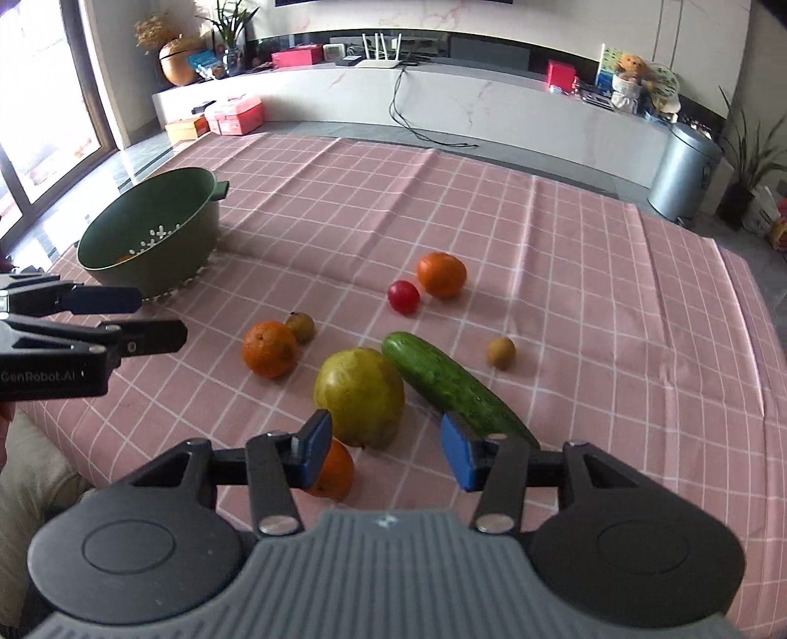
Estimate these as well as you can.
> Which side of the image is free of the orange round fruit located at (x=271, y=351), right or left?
right
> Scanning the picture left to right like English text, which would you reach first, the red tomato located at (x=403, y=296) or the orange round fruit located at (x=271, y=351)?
the orange round fruit
